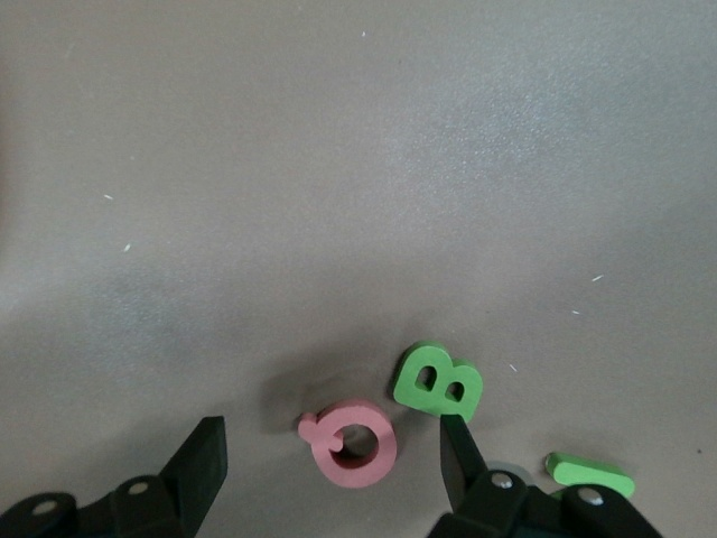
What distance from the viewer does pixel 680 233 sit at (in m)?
0.16

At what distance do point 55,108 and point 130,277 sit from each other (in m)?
0.07

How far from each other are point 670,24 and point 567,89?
43 mm

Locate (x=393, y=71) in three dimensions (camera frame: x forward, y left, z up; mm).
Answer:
(158, -12, 73)

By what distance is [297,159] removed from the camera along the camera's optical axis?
0.16m

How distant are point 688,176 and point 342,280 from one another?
0.14 meters

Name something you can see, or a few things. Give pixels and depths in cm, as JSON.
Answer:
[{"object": "pink round letter", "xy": [353, 444], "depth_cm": 17.2}]

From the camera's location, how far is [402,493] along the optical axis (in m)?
0.17

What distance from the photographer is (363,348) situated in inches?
6.61

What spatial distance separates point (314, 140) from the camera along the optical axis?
0.528ft

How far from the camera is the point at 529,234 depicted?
163 millimetres

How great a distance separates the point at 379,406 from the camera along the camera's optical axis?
6.70 inches

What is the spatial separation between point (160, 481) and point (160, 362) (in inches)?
2.65

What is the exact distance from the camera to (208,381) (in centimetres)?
17.0

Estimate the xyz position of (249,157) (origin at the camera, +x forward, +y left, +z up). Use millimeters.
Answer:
(162, 42, 42)
